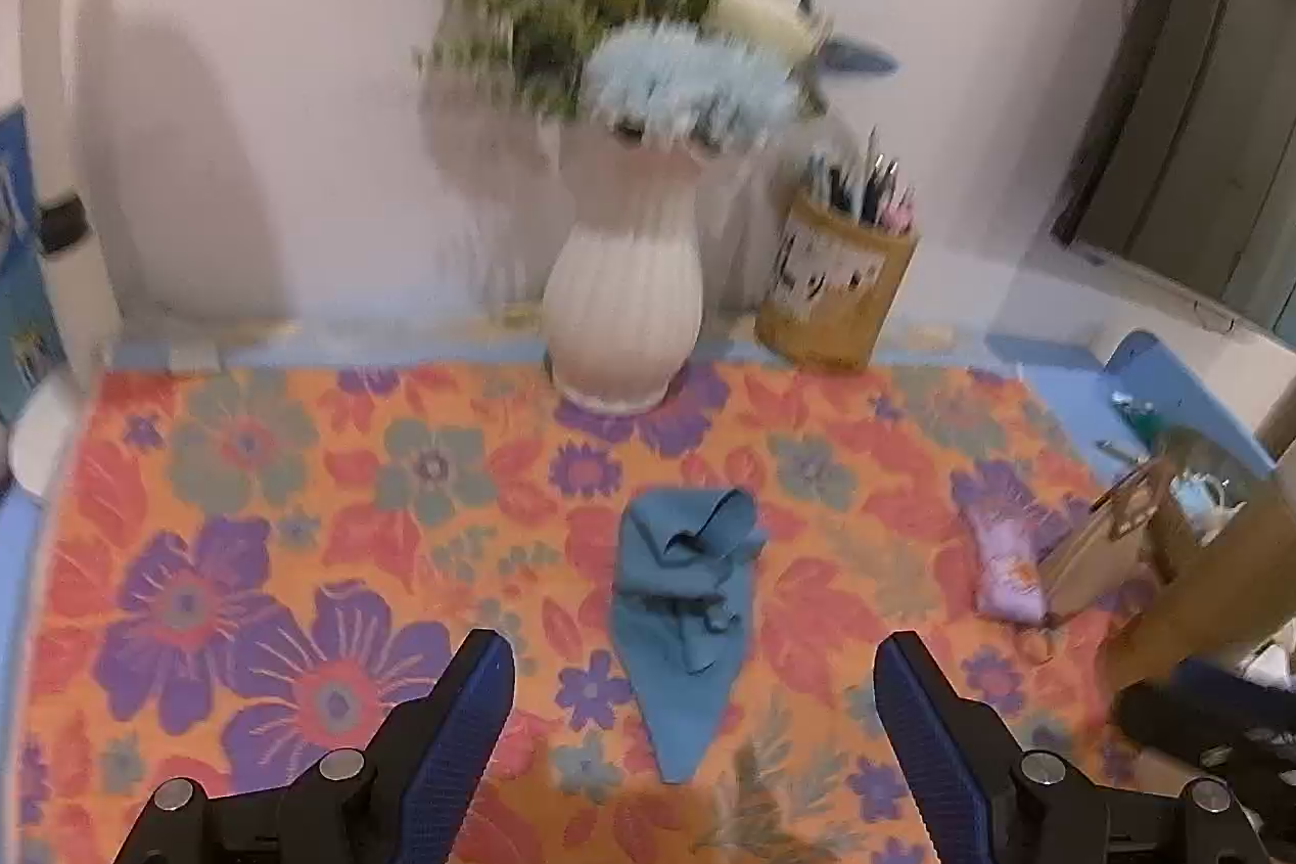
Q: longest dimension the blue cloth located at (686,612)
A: 122 mm
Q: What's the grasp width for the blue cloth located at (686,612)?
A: 63 mm
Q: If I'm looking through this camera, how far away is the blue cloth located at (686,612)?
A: 274 mm
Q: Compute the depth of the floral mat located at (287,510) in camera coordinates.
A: 271 mm
